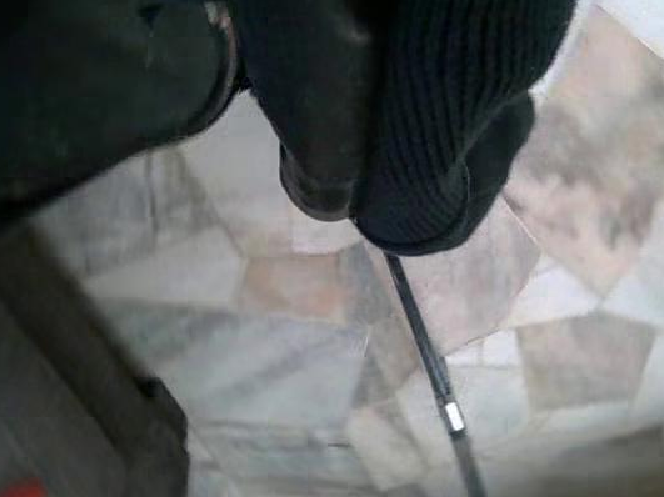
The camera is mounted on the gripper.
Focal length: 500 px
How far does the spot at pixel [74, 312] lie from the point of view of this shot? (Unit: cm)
Around 72.4 cm.
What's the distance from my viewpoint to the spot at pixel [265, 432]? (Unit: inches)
Depth: 37.9 in.
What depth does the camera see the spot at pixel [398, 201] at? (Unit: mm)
71 mm, roughly.
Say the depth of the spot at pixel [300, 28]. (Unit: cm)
Somewhere near 6.0 cm.
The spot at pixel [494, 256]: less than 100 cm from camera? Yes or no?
Yes.
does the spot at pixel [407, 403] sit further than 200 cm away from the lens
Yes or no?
No.
